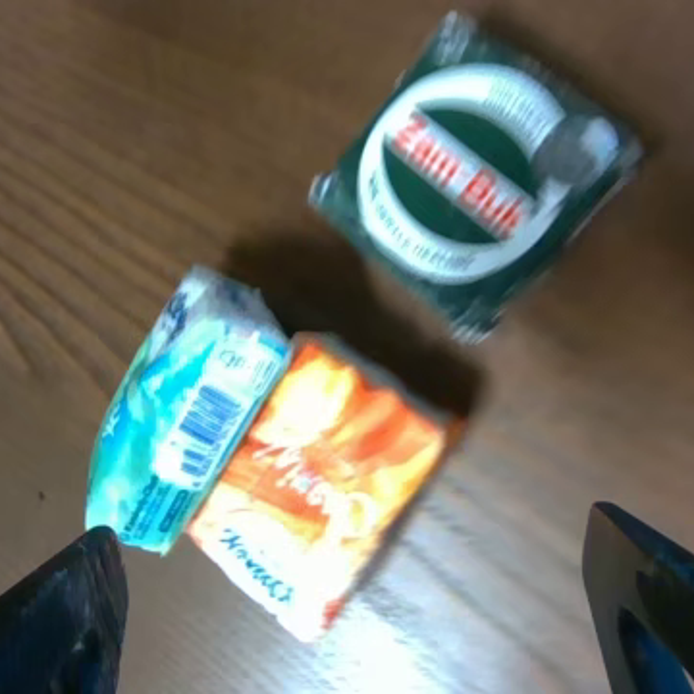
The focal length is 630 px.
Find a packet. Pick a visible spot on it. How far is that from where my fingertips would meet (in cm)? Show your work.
Where the fingertips would meet: at (338, 573), depth ≈ 9.5 cm
Packet: at (488, 160), depth ≈ 16.2 cm
Ahead = object depth - fingertip depth = 16.2 - 9.5 = 6.7 cm
Right of the fingertips ≈ 3.9 cm
Down from the fingertips ≈ -8.2 cm
Straight-line distance = sqrt(ahead^2 + right^2 + down^2) = sqrt(6.7^2 + 3.9^2 + (-8.2)^2) = 11.3 cm
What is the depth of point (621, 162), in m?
0.154
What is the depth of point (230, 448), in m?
0.176
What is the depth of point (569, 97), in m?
0.158
